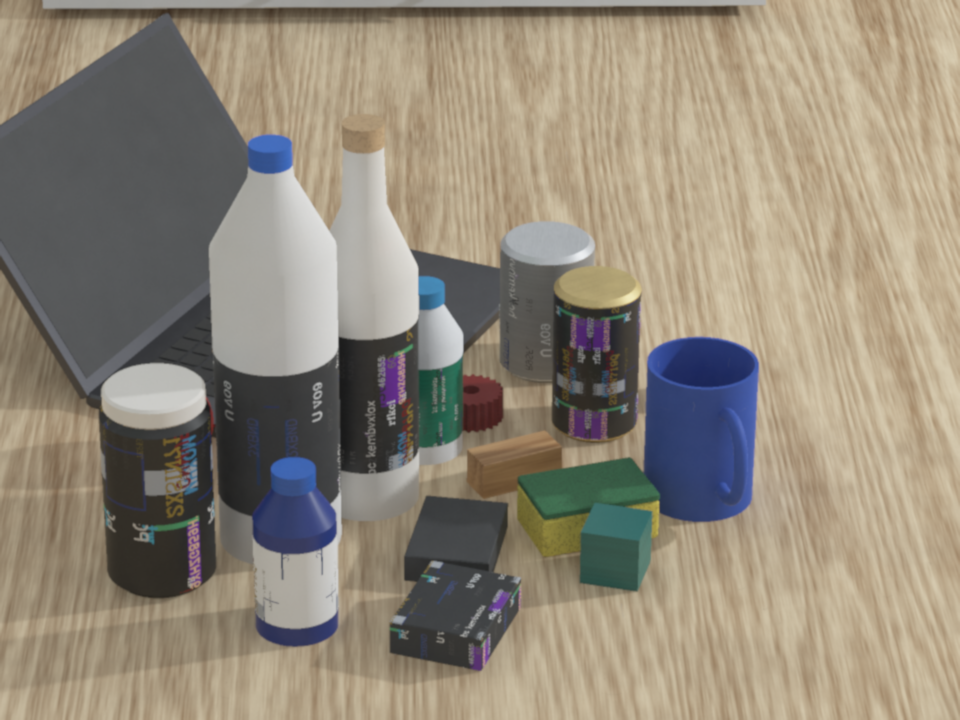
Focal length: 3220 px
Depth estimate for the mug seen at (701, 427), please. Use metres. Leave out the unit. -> 2.31
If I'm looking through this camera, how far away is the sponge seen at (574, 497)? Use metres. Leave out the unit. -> 2.31
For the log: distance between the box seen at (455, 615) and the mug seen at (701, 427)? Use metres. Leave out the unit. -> 0.25
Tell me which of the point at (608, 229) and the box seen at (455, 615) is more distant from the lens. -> point at (608, 229)
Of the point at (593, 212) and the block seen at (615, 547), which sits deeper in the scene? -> point at (593, 212)
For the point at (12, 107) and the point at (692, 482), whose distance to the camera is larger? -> point at (12, 107)
